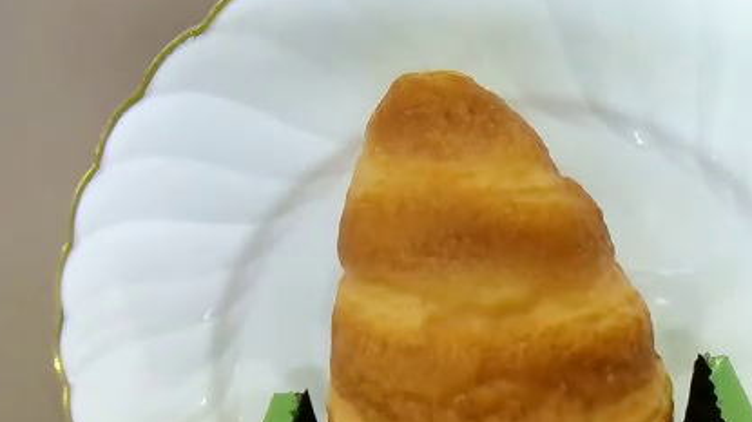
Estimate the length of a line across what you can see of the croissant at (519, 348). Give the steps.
Actual size ≈ 5.9 cm
Opposite edges: (332, 348), (655, 348)
Size in the image = 655 - 332 = 323 px
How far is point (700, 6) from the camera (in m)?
0.121
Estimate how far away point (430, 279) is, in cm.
10.7
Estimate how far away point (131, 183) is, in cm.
13.2
